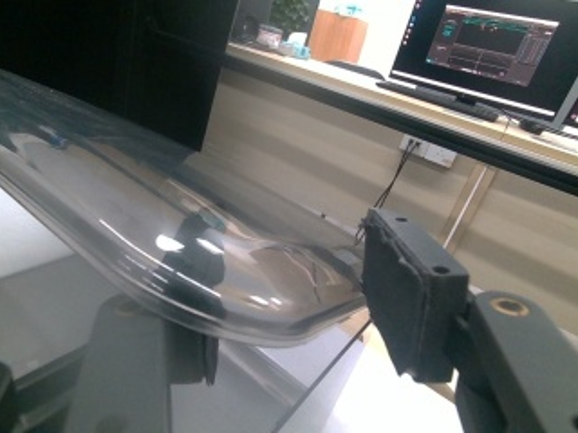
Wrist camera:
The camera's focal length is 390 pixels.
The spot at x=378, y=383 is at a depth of 0.3 m.
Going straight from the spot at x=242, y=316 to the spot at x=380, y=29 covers 4.4 m.
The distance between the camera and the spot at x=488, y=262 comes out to 1.3 m.
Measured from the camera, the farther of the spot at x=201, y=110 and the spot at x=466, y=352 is the spot at x=201, y=110.
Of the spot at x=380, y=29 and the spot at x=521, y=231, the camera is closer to the spot at x=521, y=231.
